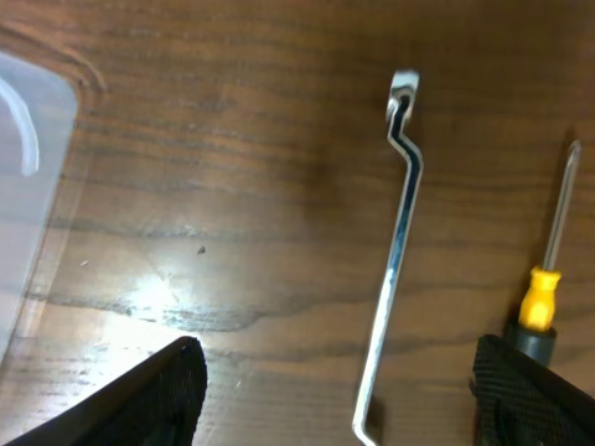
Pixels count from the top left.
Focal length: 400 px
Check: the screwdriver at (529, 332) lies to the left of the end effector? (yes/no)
No
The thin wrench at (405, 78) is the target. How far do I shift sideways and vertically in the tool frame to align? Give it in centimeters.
Right 2.6 centimeters / up 5.8 centimeters
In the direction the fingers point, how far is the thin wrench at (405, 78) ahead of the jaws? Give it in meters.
0.082 meters
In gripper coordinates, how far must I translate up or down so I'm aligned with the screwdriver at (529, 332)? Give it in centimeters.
Down 3.4 centimeters
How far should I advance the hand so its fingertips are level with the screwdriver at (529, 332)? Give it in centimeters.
5.4 centimeters
